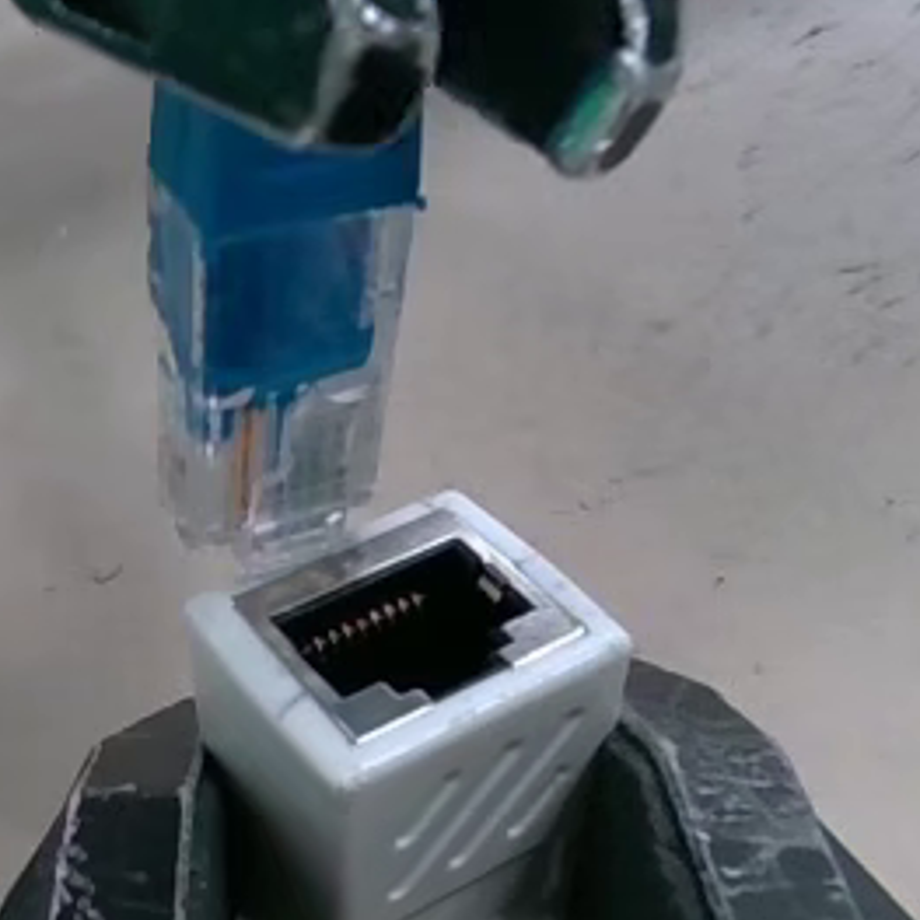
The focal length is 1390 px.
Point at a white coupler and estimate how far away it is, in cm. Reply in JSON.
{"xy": [407, 774], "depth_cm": 7.1}
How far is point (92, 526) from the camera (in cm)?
12.4
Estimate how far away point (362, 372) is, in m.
0.076
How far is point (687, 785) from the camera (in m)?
0.075
